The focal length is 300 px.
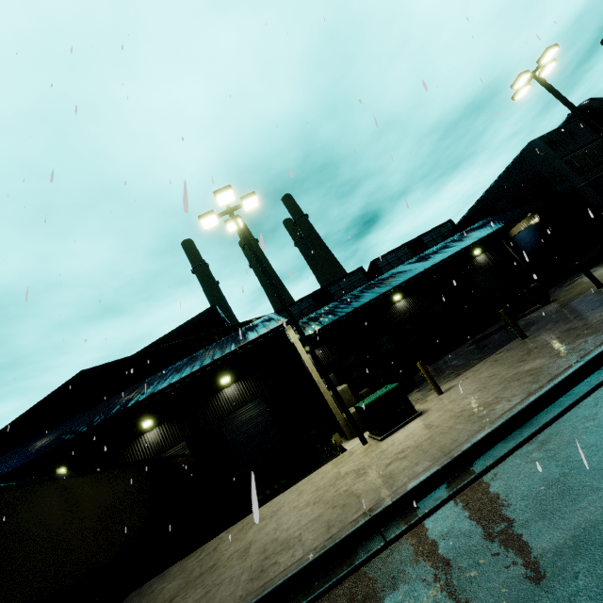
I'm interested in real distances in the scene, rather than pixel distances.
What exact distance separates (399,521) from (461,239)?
85.0 feet

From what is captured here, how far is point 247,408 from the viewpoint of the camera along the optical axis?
18469mm

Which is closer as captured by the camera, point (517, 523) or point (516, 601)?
point (516, 601)

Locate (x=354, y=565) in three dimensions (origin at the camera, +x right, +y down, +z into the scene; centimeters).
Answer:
(75, 372, 424)

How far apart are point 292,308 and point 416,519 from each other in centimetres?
2584

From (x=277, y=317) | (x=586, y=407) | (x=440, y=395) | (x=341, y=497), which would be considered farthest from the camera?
(x=277, y=317)

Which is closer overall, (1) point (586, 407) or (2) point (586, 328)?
(1) point (586, 407)

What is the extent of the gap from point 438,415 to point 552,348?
133 inches

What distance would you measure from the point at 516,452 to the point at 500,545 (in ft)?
6.36

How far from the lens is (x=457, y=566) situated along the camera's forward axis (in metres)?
3.30

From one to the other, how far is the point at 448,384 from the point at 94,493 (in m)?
12.0

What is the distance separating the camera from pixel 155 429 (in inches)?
699

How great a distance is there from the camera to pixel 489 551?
325 centimetres

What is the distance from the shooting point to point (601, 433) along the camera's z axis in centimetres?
401

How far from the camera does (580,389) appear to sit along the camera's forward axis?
5.29 meters

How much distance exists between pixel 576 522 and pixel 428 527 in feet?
6.06

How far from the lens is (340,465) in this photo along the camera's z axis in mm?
8633

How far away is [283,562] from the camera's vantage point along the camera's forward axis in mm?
5086

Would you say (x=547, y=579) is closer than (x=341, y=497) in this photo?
Yes

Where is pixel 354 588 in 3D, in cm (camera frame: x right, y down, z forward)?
(69, 372, 391)

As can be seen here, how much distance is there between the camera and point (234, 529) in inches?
341

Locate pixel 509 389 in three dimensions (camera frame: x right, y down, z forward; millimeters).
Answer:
(4605, 1953, 6684)

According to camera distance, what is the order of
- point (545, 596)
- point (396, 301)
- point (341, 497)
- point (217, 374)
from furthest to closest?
point (396, 301) > point (217, 374) > point (341, 497) > point (545, 596)
